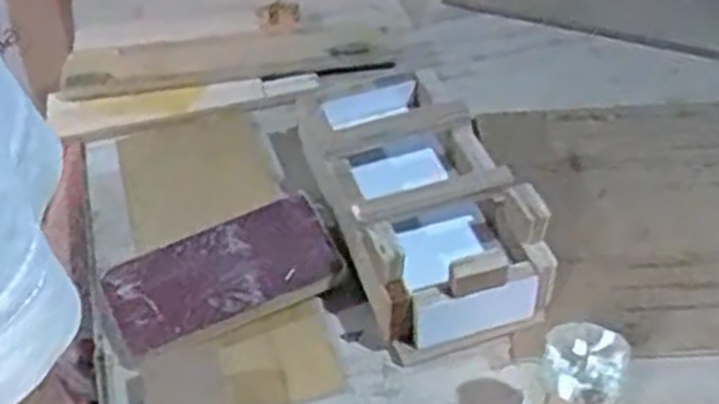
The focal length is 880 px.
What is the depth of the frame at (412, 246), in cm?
76.7
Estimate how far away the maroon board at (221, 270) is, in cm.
74.6
